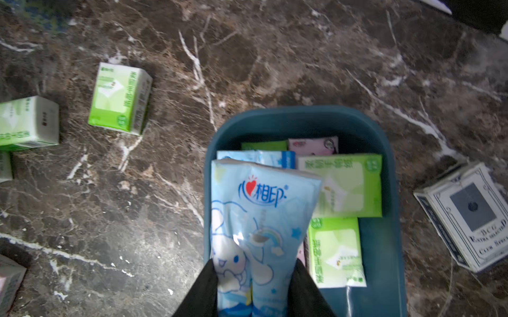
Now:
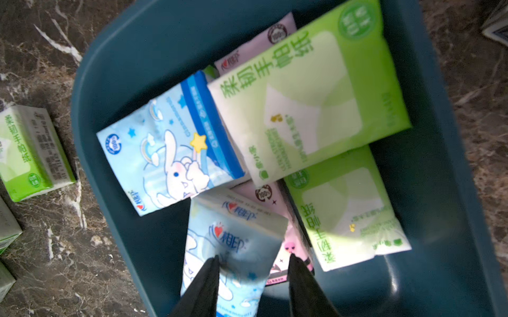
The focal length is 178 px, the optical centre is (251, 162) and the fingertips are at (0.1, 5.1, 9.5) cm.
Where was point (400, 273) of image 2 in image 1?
[354, 305]
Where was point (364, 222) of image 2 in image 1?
[345, 261]
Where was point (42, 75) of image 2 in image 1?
[163, 58]
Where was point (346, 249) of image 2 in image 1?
[331, 276]
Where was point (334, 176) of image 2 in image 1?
[336, 229]
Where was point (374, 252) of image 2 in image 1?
[346, 283]
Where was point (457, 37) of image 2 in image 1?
[403, 189]
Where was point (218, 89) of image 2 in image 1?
[303, 162]
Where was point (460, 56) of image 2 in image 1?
[401, 198]
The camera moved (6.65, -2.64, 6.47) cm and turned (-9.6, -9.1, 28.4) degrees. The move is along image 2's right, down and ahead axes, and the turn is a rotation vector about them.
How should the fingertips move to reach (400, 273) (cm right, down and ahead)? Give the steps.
Same point in image 1: (354, 305)
Lens distortion: small, but non-square pixels can throw off triangulation
Depth ≈ 13.0 cm
Right of the camera ≈ 10.9 cm
Down from the camera ≈ 7.6 cm
From the fingertips = (right, down, depth) − fingertips = (10.9, 7.6, 13.0) − (0.1, 5.1, 9.5) = (10.8, 2.5, 3.5) cm
Between the fingers? no
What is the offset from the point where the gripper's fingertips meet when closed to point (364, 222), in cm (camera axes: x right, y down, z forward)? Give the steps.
Same point in image 1: (345, 261)
Lens distortion: small, but non-square pixels can throw off triangulation
Depth ≈ 10.2 cm
Right of the camera ≈ 6.5 cm
Down from the camera ≈ 3.2 cm
From the fingertips = (right, down, depth) − fingertips = (6.5, 3.2, 10.2) − (0.1, 5.1, 9.5) = (6.4, -1.9, 0.7) cm
Between the fingers? no
